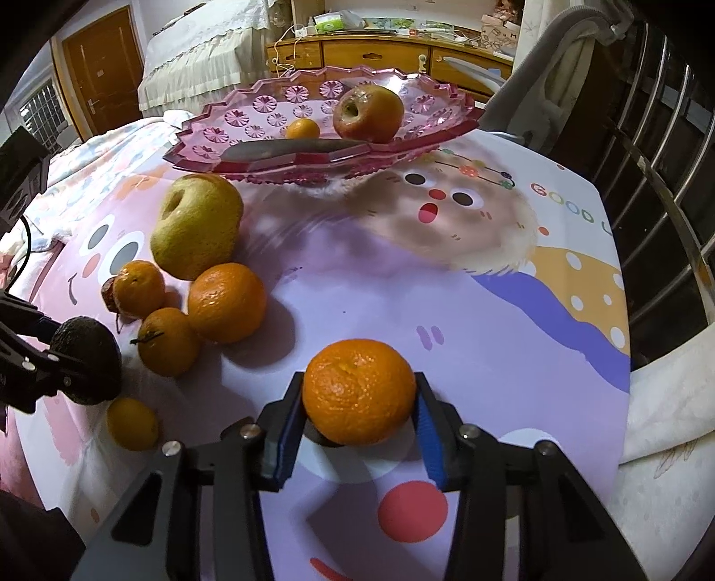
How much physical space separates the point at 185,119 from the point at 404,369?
3.522 ft

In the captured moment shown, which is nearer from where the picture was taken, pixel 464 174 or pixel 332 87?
pixel 464 174

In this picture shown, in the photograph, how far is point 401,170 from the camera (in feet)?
0.734

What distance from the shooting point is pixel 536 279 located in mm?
162

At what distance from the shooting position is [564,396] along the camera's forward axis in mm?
122

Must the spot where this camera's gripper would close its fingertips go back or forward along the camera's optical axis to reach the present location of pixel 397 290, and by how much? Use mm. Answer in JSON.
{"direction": "forward", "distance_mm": 30}

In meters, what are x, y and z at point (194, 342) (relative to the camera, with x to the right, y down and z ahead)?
(-0.089, 0.019, 0.129)

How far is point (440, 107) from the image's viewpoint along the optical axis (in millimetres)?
205

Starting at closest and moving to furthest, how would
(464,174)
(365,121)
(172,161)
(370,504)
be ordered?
(370,504) < (172,161) < (365,121) < (464,174)

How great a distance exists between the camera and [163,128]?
685 millimetres

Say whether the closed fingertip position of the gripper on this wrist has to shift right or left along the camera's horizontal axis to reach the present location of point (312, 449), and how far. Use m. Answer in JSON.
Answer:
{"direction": "left", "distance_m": 0.023}

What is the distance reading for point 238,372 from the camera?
0.137 meters

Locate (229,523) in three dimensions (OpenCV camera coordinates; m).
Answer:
(-0.028, 0.046, 0.040)

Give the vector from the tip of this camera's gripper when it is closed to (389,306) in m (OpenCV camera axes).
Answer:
(0.016, -0.037, 0.025)

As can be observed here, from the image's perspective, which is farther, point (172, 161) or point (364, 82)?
point (364, 82)

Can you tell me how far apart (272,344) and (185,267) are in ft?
0.229

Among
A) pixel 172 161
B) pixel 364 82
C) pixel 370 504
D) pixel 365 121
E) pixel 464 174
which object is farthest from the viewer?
pixel 364 82

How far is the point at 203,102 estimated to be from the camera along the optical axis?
3.677ft

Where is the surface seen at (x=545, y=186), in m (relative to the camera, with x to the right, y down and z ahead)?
(0.201, -0.130, 0.222)

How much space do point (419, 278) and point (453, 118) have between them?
151 mm

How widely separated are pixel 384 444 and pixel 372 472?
0.59 inches

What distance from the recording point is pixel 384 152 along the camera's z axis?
120mm

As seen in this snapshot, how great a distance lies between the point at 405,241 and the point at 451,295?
0.049 metres

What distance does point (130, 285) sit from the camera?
128 mm

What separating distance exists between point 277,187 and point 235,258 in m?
0.081

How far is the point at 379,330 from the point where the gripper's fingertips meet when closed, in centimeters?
3.2
